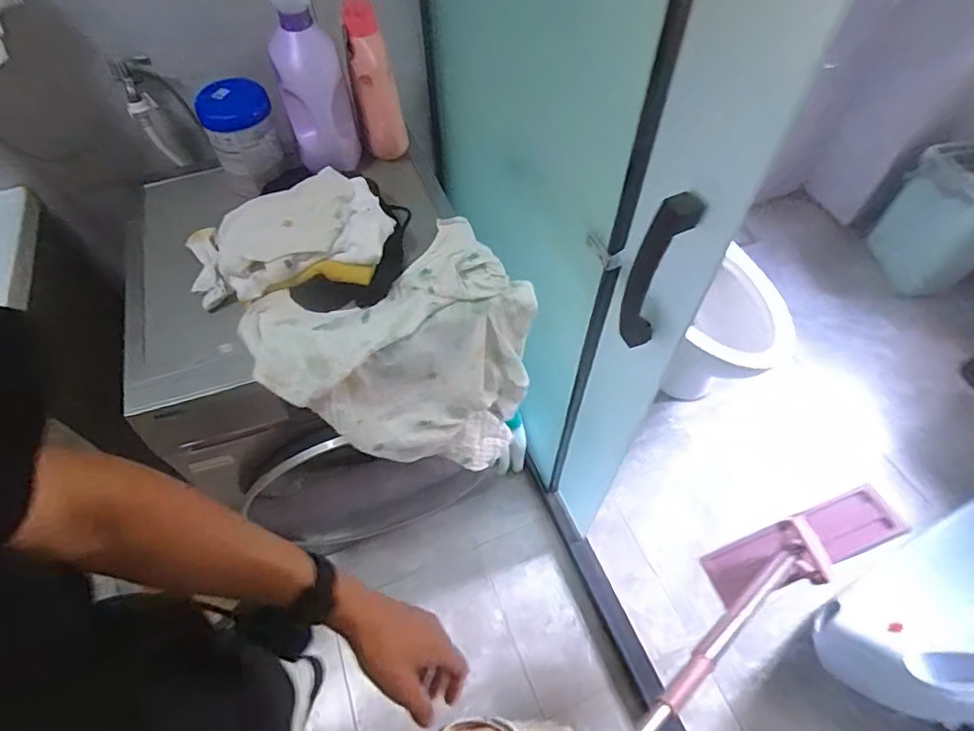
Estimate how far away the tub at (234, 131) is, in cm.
108.9
